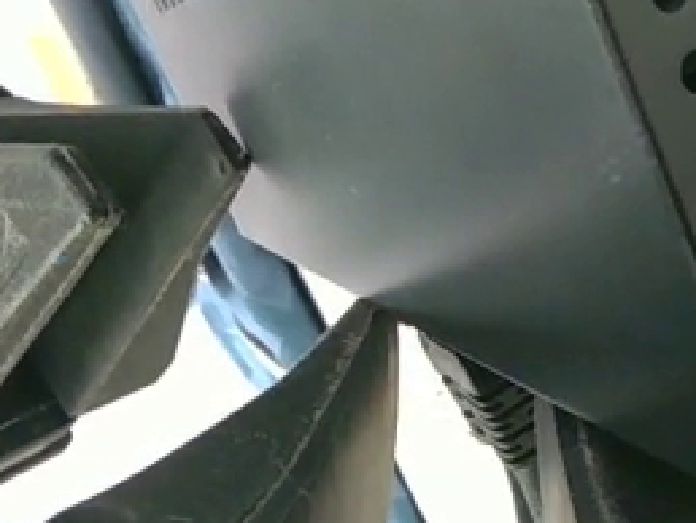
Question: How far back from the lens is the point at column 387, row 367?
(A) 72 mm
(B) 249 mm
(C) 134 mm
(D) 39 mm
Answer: (C) 134 mm

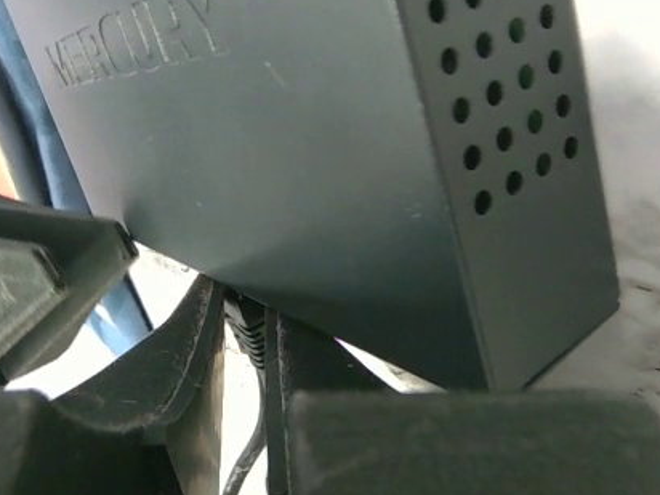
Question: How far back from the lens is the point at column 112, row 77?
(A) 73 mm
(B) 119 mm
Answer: (B) 119 mm

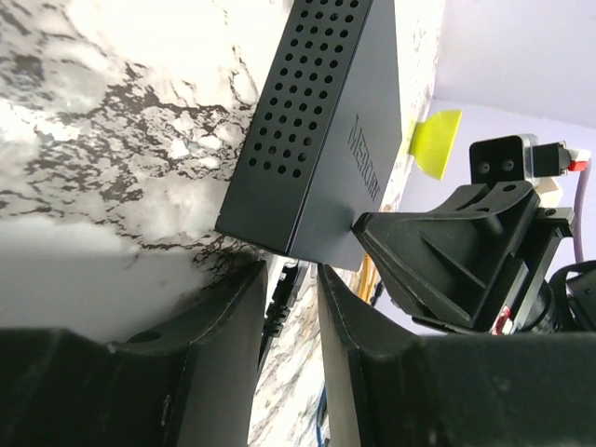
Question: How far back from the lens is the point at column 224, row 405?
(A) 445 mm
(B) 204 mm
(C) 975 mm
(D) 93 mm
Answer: (D) 93 mm

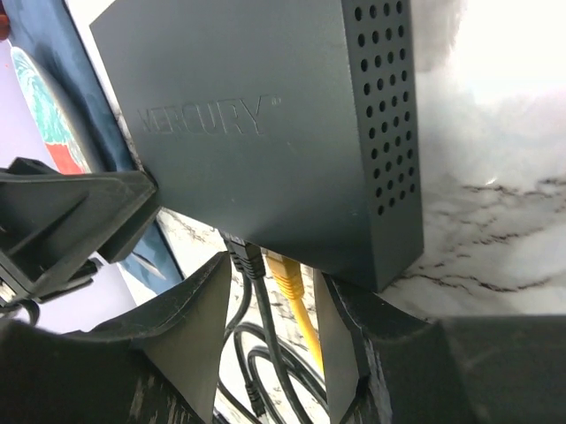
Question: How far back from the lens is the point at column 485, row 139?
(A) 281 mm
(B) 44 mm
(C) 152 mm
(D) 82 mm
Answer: (D) 82 mm

